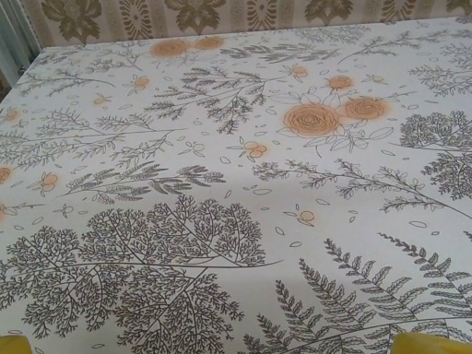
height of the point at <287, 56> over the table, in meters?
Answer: 0.000 meters
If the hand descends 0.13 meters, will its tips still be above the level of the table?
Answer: No
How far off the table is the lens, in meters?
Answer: 0.164 meters
